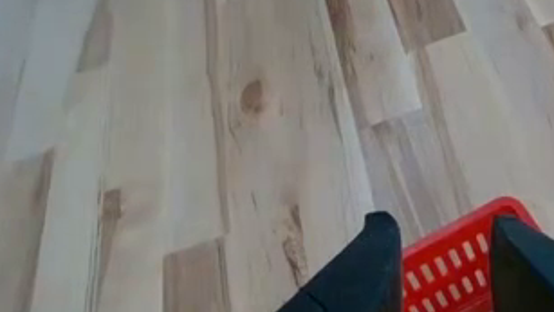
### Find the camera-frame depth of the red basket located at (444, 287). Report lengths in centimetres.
25.9 centimetres.

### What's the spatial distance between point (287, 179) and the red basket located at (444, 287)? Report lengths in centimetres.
13.5 centimetres.

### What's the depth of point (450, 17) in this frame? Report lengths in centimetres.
38.1 centimetres.

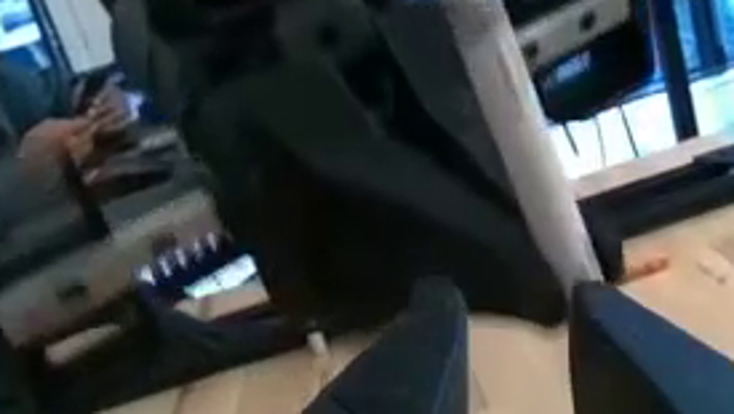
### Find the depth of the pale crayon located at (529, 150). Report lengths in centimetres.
13.2 centimetres.

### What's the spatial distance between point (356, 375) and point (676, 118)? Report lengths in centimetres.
281.2 centimetres.

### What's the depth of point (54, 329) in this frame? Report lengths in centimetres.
18.1 centimetres.

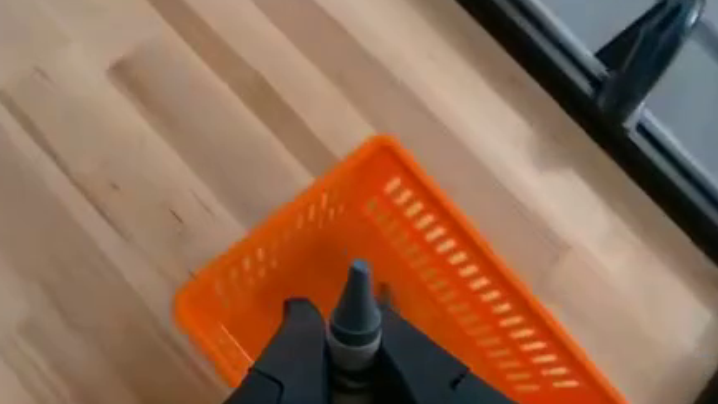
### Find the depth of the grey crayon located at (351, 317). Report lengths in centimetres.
8.4 centimetres.

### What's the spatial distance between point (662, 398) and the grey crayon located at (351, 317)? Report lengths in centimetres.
27.1 centimetres.

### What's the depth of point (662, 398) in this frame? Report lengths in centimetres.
28.8 centimetres.

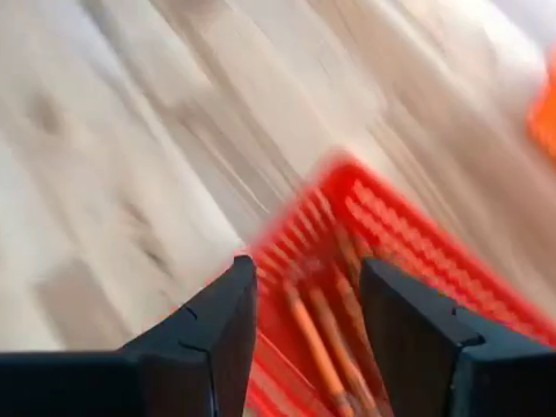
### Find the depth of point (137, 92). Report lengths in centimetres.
26.3 centimetres.

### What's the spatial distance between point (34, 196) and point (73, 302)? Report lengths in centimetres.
8.0 centimetres.

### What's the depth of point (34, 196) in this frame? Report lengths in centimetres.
25.6 centimetres.

